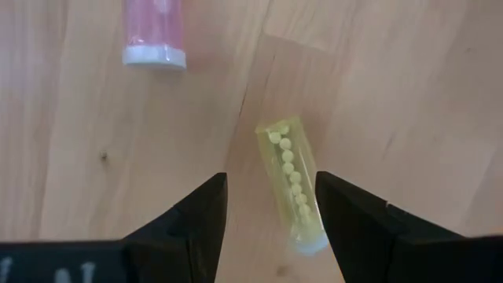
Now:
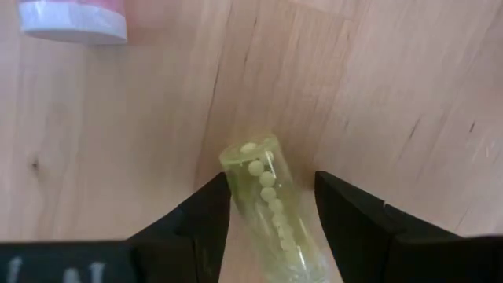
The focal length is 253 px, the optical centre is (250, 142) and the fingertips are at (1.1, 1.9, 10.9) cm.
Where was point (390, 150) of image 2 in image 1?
[374, 152]
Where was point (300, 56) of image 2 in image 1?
[306, 82]
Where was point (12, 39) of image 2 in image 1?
[103, 66]
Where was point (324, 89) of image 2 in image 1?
[324, 105]
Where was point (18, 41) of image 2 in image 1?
[105, 67]
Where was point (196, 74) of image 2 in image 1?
[229, 92]
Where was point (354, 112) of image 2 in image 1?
[346, 122]
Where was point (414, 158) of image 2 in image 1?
[393, 159]
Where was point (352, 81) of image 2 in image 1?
[344, 99]
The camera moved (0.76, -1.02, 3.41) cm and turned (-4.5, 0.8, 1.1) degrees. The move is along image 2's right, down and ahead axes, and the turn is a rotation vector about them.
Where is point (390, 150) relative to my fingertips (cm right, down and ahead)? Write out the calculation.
In image 1: (374, 152)
Lens distortion: small
Without the rotation = (374, 152) rotated by (4.5, -0.8, -1.1) degrees = (370, 130)
Disparity in x = 370 - 390 = -20 px
Pixels from centre = 370 - 250 = 120 px
Depth = (focal length · move right - pixels from centre · move ahead) / disparity = (253 · 0.76 - 120 · 3.41) / (-20) = (192.28 - 409.2) / (-20) = -216.92 / (-20) = 10.8 cm
Right of the camera = (x - centre x) · depth / focal length = (390 - 250) · 10.8 / 253 = 6.0 cm
Down from the camera = (y - centre y) · depth / focal length = (150 - 142) · 10.8 / 253 = 0.3 cm
From the fingertips = (right, down, depth) - fingertips = (6.0, 0.3, 10.8) - (1.1, 1.9, 10.9) = (4.9, -1.6, -0.1) cm
Would closing now pinch that exact spot? maybe
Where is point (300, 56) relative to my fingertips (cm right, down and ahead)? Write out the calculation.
In image 1: (306, 82)
Lens distortion: small
Without the rotation = (306, 82) rotated by (4.5, -0.8, -1.1) degrees = (302, 60)
Disparity in y = 60 - 56 = 4 px, too small to triangulate
Estimated depth ≈ 9.4 cm
Right of the camera = (x - centre x) · depth / focal length = (300 - 250) · 9.4 / 253 = 1.9 cm
Down from the camera = (y - centre y) · depth / focal length = (56 - 142) · 9.4 / 253 = -3.2 cm
From the fingertips = (right, down, depth) - fingertips = (1.9, -3.2, 9.4) - (1.1, 1.9, 10.9) = (0.8, -5.1, -1.5) cm
Would closing now pinch that exact spot? no
